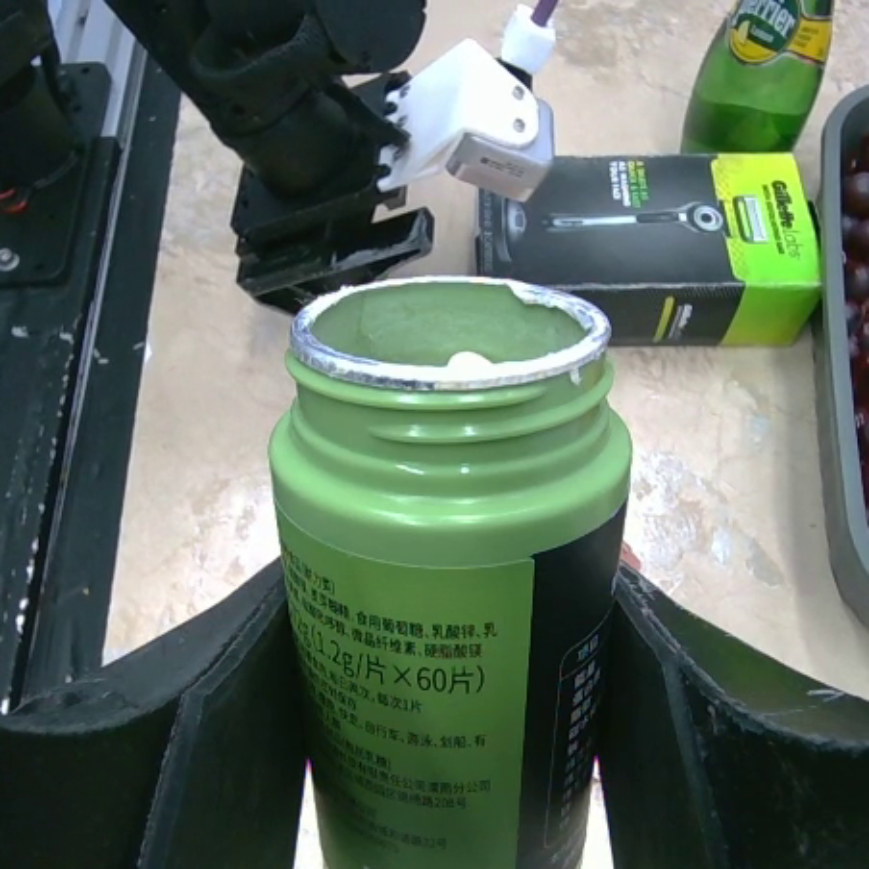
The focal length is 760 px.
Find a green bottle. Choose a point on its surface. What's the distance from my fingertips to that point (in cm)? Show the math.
Where the fingertips would meet: pixel (454, 562), depth: about 14.9 cm
Green bottle: pixel (760, 75), depth: about 39.5 cm
Ahead = object depth - fingertip depth = 39.5 - 14.9 = 24.6 cm
Right of the fingertips: about 15.9 cm
Down from the fingertips: about -22.7 cm
Straight-line distance = sqrt(ahead^2 + right^2 + down^2) = sqrt(24.6^2 + 15.9^2 + (-22.7)^2) = 37.1 cm
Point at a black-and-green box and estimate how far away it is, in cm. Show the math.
Pixel: (691, 247)
Edge pixels: (477, 249), (818, 249)
Apparent size = 818 - 477 = 341 px
True size: about 18.1 cm
Distance = focal length * true size / apparent size = 760 * 18.1 / 341 = 40.3 cm
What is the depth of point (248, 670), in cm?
9.1
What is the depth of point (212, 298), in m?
0.46
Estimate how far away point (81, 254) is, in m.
0.47
